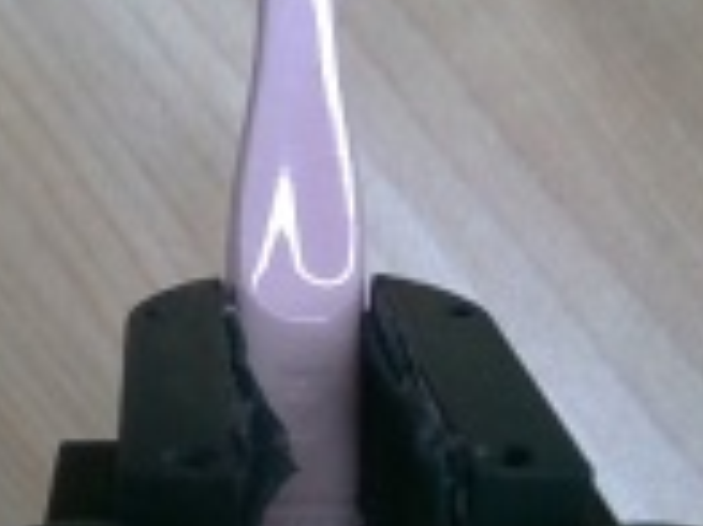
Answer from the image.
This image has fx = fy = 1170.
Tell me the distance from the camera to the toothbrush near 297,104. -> 10.3cm.
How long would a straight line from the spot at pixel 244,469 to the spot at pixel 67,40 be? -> 14.5cm.
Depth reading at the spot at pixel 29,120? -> 20.3cm.
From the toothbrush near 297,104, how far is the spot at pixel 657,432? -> 12.3cm.
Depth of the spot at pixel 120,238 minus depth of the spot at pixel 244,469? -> 12.1cm.
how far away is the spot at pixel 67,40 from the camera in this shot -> 20.6cm.
